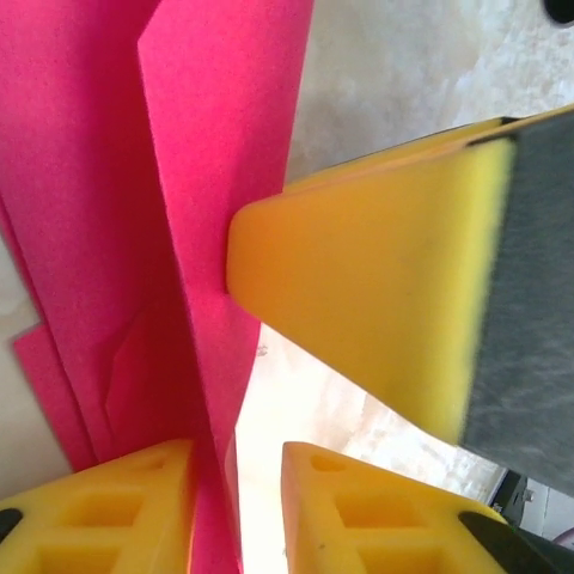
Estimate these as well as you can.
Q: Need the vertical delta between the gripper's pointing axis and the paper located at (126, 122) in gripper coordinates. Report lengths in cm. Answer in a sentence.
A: Offset is 6.3 cm up.
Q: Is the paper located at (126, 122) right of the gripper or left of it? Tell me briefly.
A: Left.
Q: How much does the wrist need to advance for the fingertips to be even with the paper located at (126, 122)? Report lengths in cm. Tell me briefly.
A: About 1.0 cm, forward only.
